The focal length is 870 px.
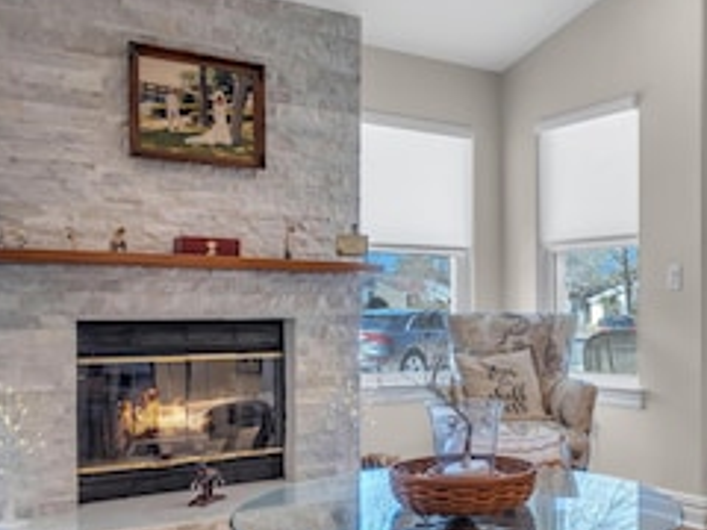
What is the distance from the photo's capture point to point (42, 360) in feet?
13.7

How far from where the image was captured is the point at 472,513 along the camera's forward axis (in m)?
2.26

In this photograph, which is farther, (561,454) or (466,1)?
(466,1)

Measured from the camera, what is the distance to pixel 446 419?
4105 mm

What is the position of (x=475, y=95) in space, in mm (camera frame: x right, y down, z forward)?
(810, -1081, 5592)

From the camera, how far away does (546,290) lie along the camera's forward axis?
5.30 m

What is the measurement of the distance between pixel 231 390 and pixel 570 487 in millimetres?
2274

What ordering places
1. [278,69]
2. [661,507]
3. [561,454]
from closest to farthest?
[661,507], [561,454], [278,69]

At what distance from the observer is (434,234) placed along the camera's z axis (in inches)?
215

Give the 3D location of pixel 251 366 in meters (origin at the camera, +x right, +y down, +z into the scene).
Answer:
(-0.48, 0.53, 4.69)

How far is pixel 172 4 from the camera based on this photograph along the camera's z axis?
4503 millimetres

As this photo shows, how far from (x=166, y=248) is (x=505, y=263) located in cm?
220

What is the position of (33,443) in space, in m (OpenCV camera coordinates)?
(-1.33, 0.78, 4.14)

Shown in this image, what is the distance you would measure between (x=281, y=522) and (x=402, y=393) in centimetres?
276

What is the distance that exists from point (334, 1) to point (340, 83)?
1.39 feet

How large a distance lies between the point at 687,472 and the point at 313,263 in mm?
2177

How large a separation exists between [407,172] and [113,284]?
6.29ft

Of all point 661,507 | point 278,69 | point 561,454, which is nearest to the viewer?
point 661,507

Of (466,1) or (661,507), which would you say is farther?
(466,1)

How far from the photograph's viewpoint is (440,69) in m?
5.50

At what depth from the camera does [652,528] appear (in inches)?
85.3

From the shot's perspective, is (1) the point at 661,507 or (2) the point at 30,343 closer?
(1) the point at 661,507

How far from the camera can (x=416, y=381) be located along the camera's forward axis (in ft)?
17.3
